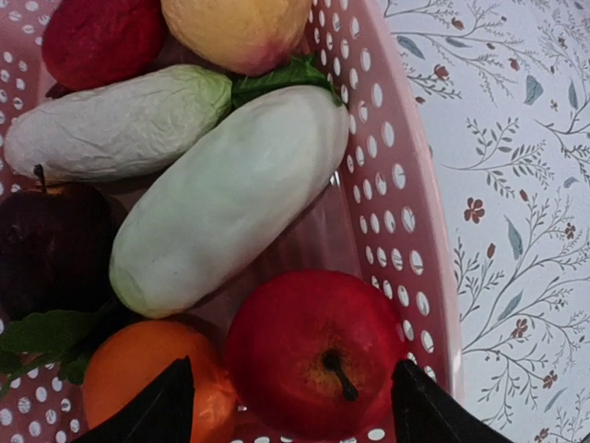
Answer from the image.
so is the white radish at (230,203) left of the tool tip or what
Answer yes or no. yes
Estimate the distance from the camera to the white radish at (230,203). Reply in plain English. It's 11.5 cm away.
Estimate the distance from the fingertips to the red apple at (313,351). Reply in plain English. 1.2 cm away.
Should the gripper go up or down in the onboard camera view so it's aimed squarely at the white radish at (230,203)? Reply in plain English. Go up to aim at the white radish at (230,203).
